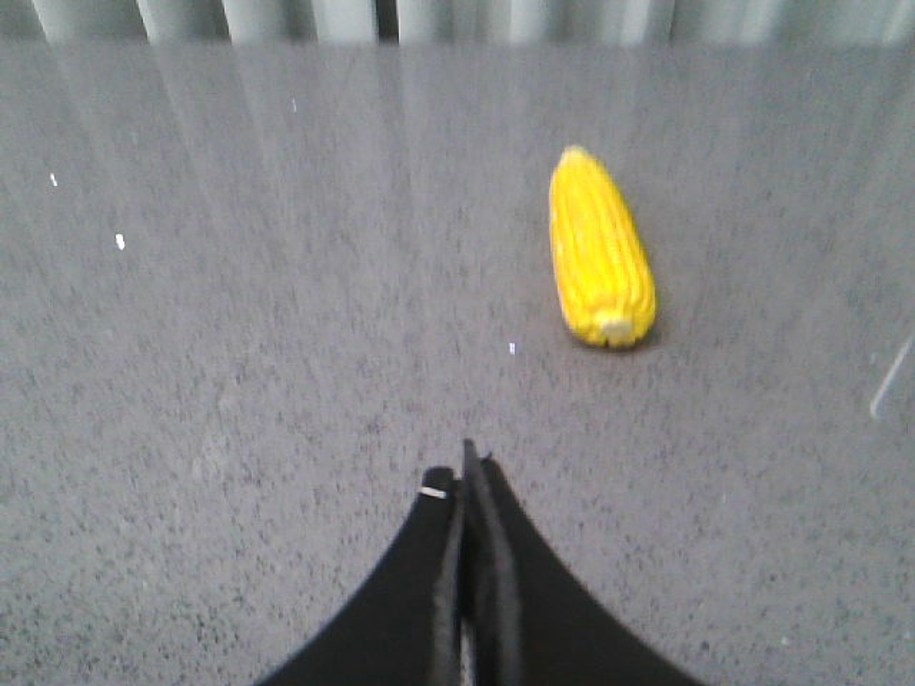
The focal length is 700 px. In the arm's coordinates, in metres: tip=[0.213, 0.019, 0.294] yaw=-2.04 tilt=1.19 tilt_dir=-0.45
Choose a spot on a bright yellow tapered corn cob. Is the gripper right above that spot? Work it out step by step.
Bright yellow tapered corn cob: at (601, 253)
Spot straight below the gripper: below the picture
Offset right in the picture ≈ 0.070 m
Offset up in the picture ≈ 0.249 m
Picture right, in the arm's axes = (cos(yaw), sin(yaw)) = (cos(-2.04), sin(-2.04)) = (-0.452, -0.892)
Picture up, in the arm's axes = (-sin(yaw), cos(yaw)) = (0.892, -0.452)
Move = offset right × picture right + offset up × picture up = 0.070 × (-0.452, -0.892) + 0.249 × (0.892, -0.452) = (0.190, -0.175) m
Target = tip + move = (0.213, 0.019) + (0.190, -0.175) = (0.403, -0.156) m
Distance to move = √(0.190² + (-0.175)²) = 0.258 m
Lined up (within 0.02 m)? 0.258 ≥ 0.02, so no
